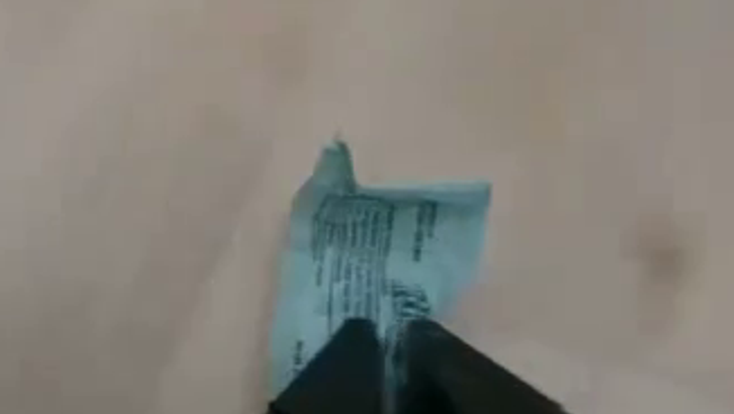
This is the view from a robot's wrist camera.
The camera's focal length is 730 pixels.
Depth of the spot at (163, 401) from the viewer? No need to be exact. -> approx. 4 in
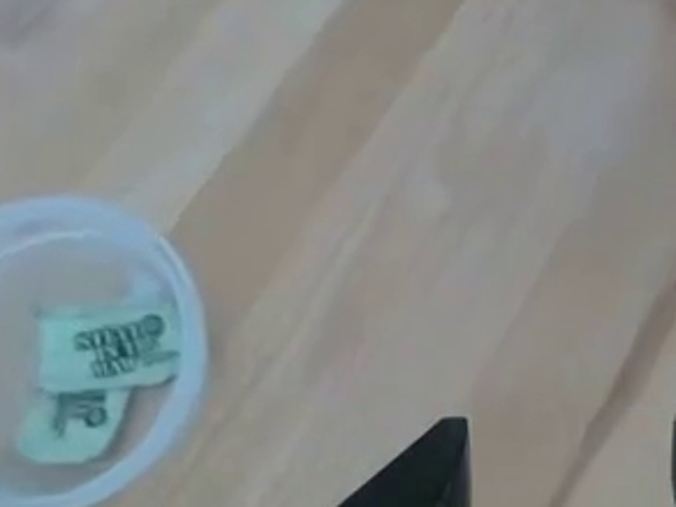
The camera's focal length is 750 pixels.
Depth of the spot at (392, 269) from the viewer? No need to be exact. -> approx. 12 in
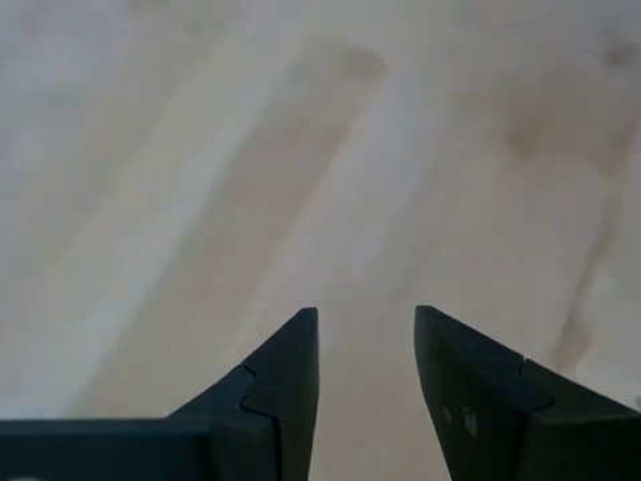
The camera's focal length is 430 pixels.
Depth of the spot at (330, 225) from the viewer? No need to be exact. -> approx. 9 in
